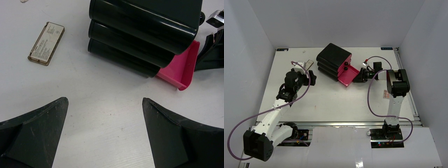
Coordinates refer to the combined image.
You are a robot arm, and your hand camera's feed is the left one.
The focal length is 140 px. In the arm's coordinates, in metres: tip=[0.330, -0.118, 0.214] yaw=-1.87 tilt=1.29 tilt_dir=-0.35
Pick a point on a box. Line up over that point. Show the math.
Box: pixel (147, 24)
Spot straight below the gripper: (92, 124)
Error right in the image: about 0.075 m
Error up in the image: about 0.149 m
Image right, in the arm's axes = (cos(yaw), sin(yaw)) = (cos(-1.87), sin(-1.87)) = (-0.295, -0.956)
Image up, in the arm's axes = (-sin(yaw), cos(yaw)) = (0.956, -0.295)
Move = error right * image right + error up * image up = 0.075 * (-0.295, -0.956) + 0.149 * (0.956, -0.295) = (0.120, -0.116) m
Goal = tip + move = (0.330, -0.118) + (0.120, -0.116) = (0.450, -0.234) m
Distance to move = sqrt(0.120^2 + (-0.116)^2) = 0.167 m
Lined up before moving (within 0.02 m)? 0.167 >= 0.02, so no
